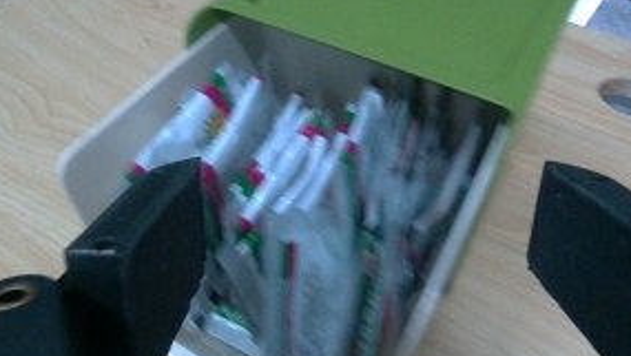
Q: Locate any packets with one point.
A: (317, 226)
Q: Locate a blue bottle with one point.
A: I can't tell, because I don't see any blue bottle.
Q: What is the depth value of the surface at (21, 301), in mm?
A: 61 millimeters
